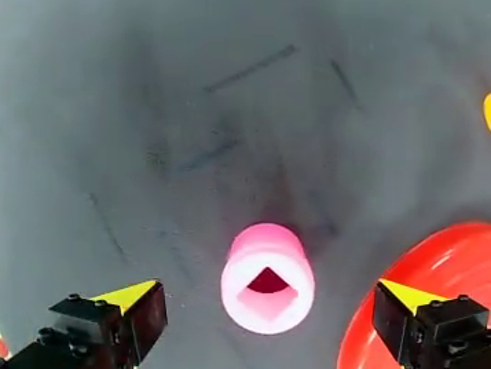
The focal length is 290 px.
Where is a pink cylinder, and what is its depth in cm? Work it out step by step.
Position in the image: (282, 306)
Endpoints: (222, 278), (312, 278)
Apparent size = 312 - 222 = 90 px
Real size ≈ 3.3 cm
Depth = focal length × real size / apparent size = 290 × 3.3 / 90 = 10.6 cm
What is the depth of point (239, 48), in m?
0.148
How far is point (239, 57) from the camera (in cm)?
14.8
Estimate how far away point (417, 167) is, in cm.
15.2
